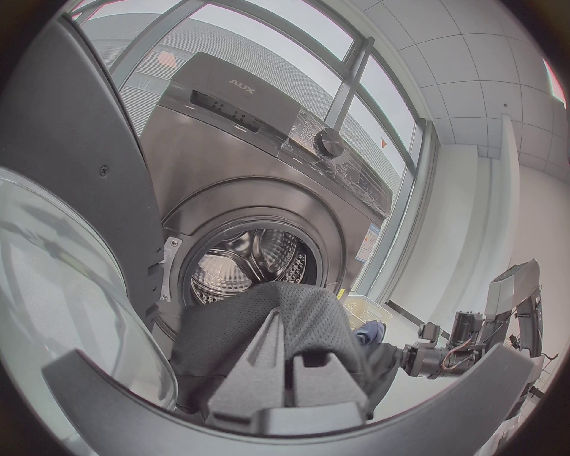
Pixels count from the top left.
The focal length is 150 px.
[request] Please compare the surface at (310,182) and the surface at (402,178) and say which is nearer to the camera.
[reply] The surface at (310,182)
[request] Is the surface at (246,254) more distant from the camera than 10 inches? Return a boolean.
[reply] True
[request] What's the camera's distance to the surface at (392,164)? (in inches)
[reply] 62.9 inches
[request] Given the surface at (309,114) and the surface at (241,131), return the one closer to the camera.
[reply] The surface at (241,131)
